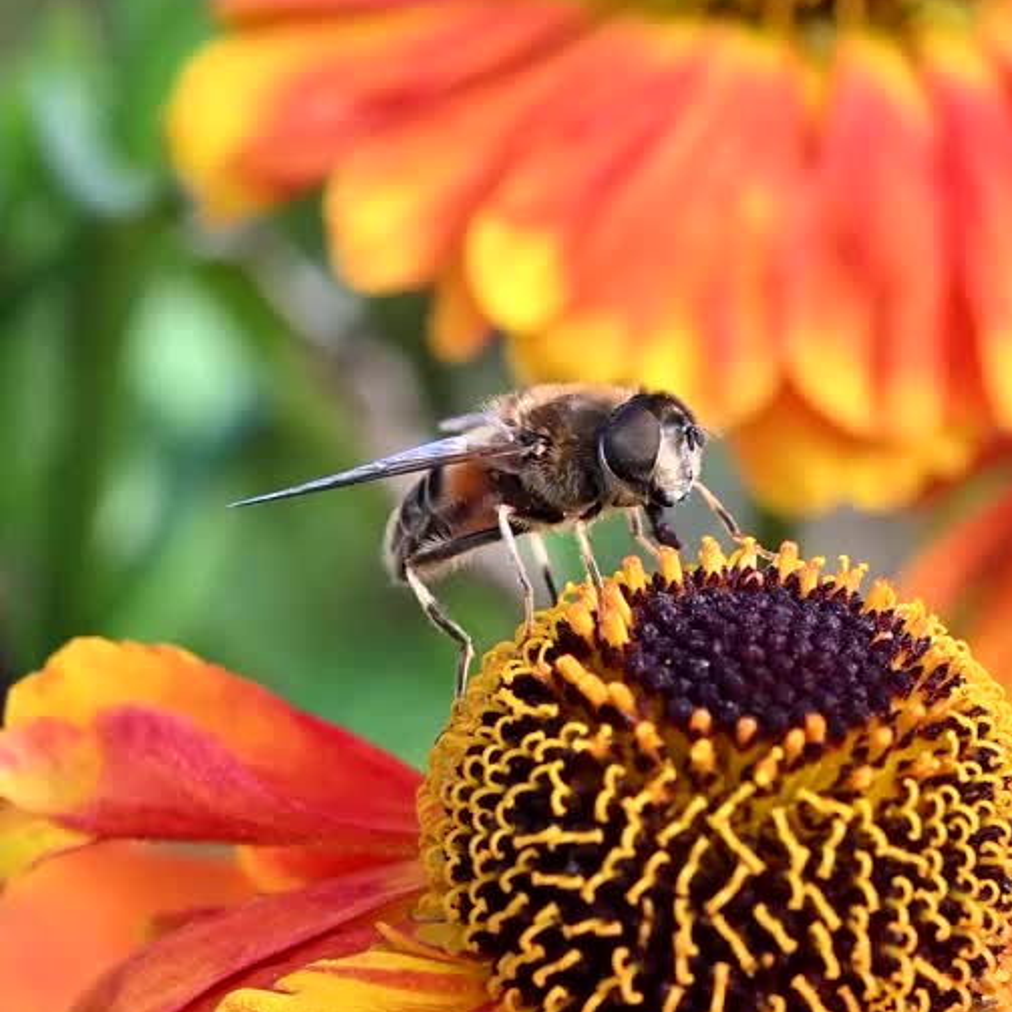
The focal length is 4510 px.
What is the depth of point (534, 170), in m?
0.185
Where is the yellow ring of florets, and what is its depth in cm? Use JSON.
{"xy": [741, 833], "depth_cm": 13.2}
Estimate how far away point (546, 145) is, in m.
0.187
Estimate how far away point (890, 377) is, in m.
0.179
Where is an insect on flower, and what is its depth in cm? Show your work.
Pixel: (532, 487)
Edges: (238, 508), (703, 441)
Apparent size = sqrt((703 - 238)^2 + (508 - 441)^2) = 470 px
Actual size: about 1.6 cm
Distance = focal length * actual size / apparent size = 4510 * 1.6 / 470 = 15.4 cm
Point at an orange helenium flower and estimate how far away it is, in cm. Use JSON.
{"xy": [809, 89], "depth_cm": 19.3}
